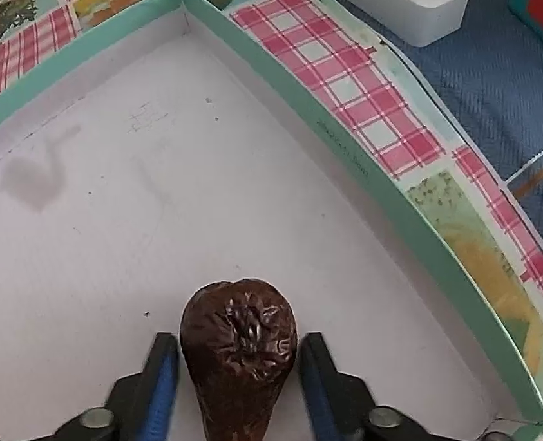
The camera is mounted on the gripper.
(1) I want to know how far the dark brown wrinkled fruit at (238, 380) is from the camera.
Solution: 4.0 in
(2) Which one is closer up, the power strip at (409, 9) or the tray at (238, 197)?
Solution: the tray
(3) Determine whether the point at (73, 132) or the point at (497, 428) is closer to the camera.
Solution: the point at (497, 428)
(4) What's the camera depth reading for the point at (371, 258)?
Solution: 5.4 in
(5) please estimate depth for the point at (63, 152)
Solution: 6.4 in
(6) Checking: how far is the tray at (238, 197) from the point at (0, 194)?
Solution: 4.7 in
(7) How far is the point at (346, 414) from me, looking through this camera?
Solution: 3.0 in
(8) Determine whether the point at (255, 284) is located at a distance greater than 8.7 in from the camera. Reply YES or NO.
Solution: NO
